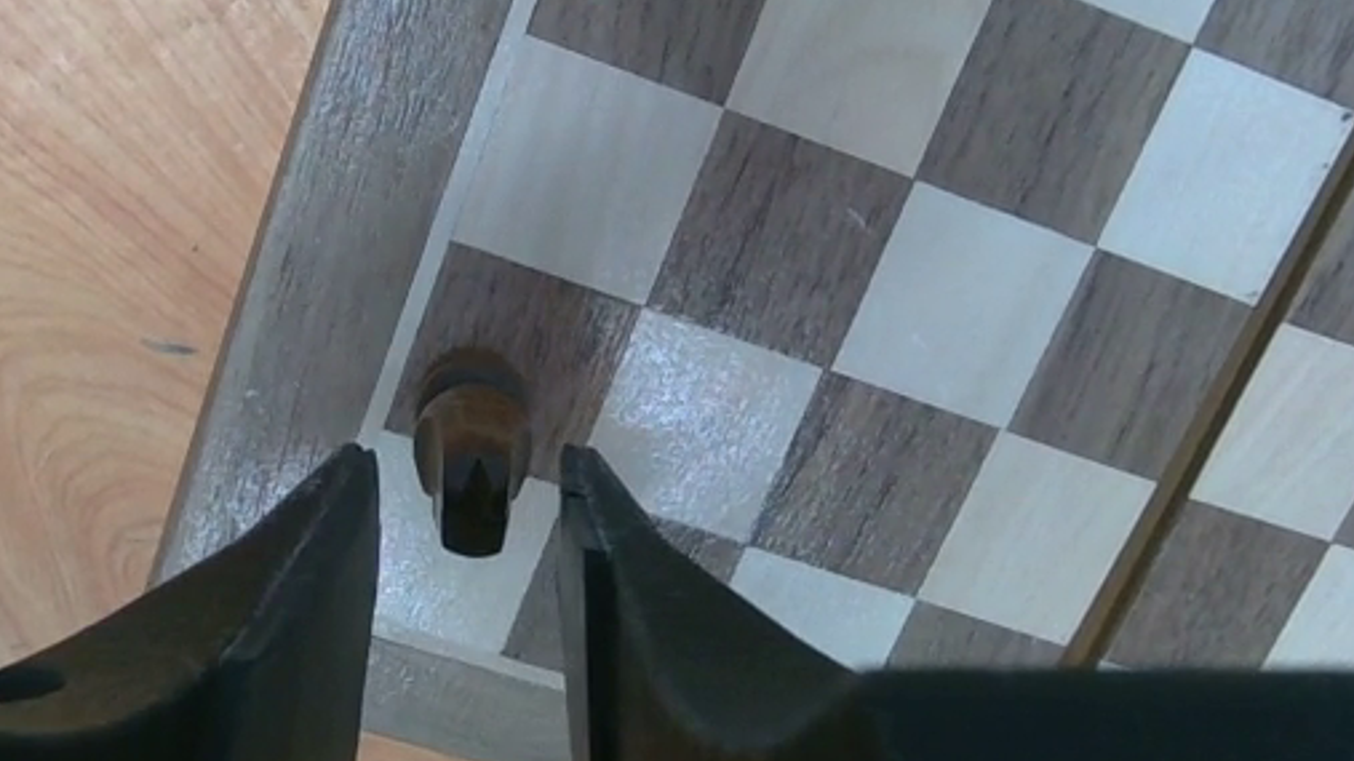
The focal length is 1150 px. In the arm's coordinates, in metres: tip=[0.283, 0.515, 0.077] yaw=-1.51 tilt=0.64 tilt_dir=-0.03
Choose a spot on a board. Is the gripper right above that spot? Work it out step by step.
Board: at (965, 303)
Going straight down, the gripper lands at: (467, 470)
Offset right in the picture ≈ 0.075 m
Offset up in the picture ≈ 0.016 m
Picture right, in the arm's axes = (cos(yaw), sin(yaw)) = (cos(-1.51), sin(-1.51)) = (0.061, -0.998)
Picture up, in the arm's axes = (-sin(yaw), cos(yaw)) = (0.998, 0.061)
Move = offset right × picture right + offset up × picture up = 0.075 × (0.061, -0.998) + 0.016 × (0.998, 0.061) = (0.021, -0.074) m
Target = tip + move = (0.283, 0.515) + (0.021, -0.074) = (0.304, 0.441) m
Distance to move = √(0.021² + (-0.074)²) = 0.077 m
Lined up (within 0.02 m)? 0.077 ≥ 0.02, so no
